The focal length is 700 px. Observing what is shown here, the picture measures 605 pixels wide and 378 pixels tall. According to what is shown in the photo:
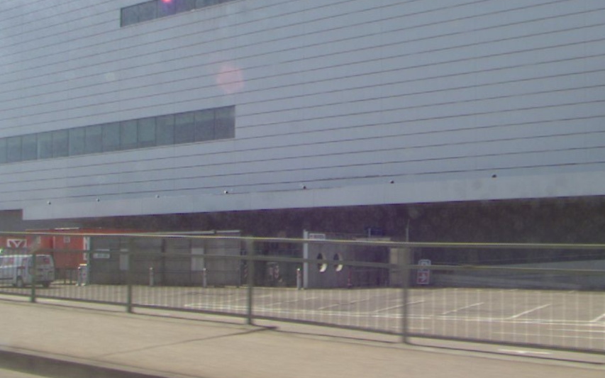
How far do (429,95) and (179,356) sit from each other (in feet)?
130

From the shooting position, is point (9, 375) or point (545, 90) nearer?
point (9, 375)

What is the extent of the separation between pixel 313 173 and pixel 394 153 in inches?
257

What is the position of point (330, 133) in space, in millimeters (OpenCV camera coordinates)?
(2048, -3722, 49389)

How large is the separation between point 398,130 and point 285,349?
129ft

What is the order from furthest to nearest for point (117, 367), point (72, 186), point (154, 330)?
point (72, 186) → point (154, 330) → point (117, 367)

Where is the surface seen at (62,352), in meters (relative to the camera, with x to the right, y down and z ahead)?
(-2.67, 1.76, 7.89)

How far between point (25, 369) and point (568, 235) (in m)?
37.5

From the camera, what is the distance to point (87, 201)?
63.1 m

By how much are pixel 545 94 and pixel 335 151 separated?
1484cm

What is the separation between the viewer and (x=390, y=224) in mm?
46931

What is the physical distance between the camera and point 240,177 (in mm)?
53707

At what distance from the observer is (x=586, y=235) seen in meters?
39.6

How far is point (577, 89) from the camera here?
131ft

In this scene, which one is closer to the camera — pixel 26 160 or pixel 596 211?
pixel 596 211

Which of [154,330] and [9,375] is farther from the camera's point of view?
[154,330]

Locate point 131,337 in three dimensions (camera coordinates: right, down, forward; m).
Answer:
(-2.13, 1.80, 8.82)

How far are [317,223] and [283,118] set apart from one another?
7.91 metres

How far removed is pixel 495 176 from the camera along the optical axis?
42.3 m

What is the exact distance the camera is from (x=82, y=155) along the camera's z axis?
2513 inches

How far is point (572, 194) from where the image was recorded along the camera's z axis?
34916 mm

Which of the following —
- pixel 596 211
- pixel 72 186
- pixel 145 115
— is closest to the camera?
pixel 596 211

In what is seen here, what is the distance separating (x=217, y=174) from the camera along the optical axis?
180 feet
